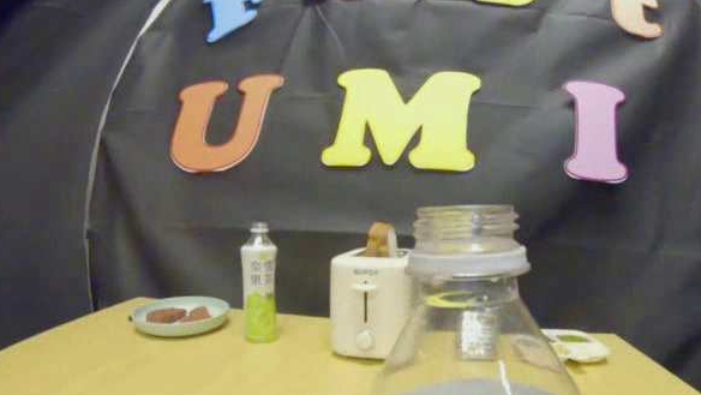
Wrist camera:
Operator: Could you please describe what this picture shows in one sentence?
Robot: Several items, including a plate of food, a drink bottle, a white appliance and a clear open-necked container, are in front of a dark backdrop decorated with colourful letters.
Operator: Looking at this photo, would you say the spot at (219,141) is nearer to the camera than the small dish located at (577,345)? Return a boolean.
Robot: false
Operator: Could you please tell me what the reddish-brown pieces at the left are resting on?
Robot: On a pale plate
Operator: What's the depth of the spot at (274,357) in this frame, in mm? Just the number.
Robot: 529
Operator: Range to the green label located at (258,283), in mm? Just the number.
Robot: 610
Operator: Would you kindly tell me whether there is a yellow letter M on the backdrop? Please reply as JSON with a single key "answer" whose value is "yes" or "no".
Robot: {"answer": "yes"}
